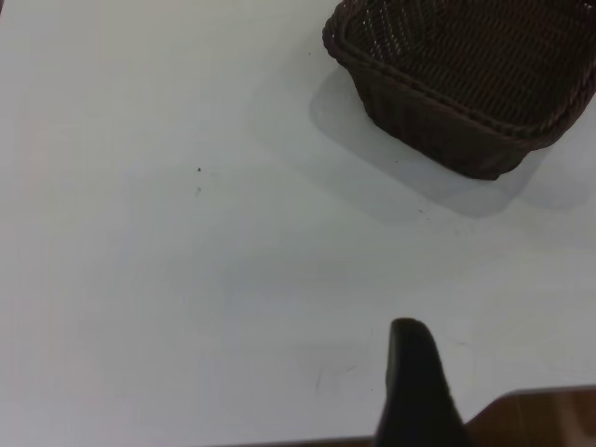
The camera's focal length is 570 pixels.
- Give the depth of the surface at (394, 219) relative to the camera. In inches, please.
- 18.7 in
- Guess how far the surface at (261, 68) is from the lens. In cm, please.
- 55.4 cm
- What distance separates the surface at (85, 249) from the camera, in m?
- 0.468 m
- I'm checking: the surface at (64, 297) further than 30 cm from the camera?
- Yes
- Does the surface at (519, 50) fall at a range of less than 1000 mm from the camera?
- Yes
